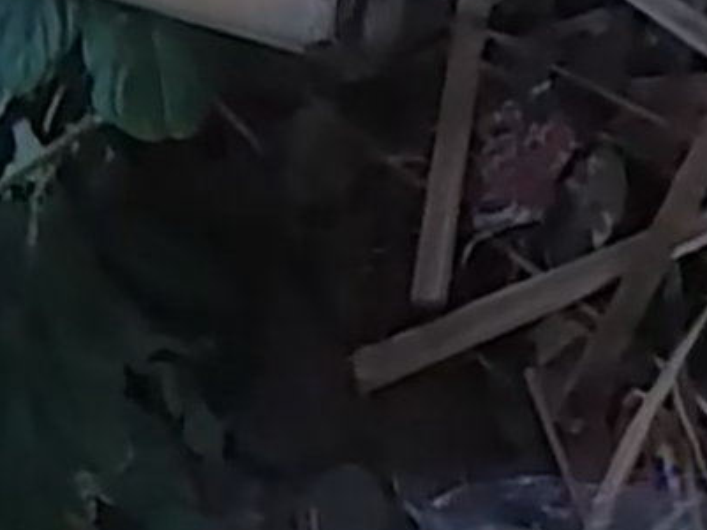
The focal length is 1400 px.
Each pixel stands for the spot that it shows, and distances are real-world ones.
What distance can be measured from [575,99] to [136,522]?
17.42 inches

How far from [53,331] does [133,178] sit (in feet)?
0.484

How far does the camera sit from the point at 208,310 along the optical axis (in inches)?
32.13

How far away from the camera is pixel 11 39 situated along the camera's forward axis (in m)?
0.753

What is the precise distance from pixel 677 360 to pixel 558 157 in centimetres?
15.4

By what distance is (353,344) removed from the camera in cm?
85.5

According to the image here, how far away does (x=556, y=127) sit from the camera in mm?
956

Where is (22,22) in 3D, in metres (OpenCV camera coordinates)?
(-0.179, -0.132, 0.748)

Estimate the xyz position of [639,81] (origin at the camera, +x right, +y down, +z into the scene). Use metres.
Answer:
(0.194, -0.125, 0.999)

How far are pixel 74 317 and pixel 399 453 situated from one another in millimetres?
240

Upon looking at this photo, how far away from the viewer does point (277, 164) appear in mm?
942

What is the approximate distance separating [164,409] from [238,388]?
0.049 metres

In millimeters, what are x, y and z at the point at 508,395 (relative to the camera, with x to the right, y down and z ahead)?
(92, 78, 856)

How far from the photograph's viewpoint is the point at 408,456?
32.63 inches

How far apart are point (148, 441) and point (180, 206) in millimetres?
172

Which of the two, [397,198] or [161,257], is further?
[397,198]

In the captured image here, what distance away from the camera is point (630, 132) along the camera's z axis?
3.164ft

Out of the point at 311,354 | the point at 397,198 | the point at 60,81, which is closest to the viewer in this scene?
the point at 60,81

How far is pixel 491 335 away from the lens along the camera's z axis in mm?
872

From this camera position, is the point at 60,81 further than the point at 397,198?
No

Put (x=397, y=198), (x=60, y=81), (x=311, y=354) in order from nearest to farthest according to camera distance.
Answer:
(x=60, y=81), (x=311, y=354), (x=397, y=198)

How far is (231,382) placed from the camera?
2.626 feet
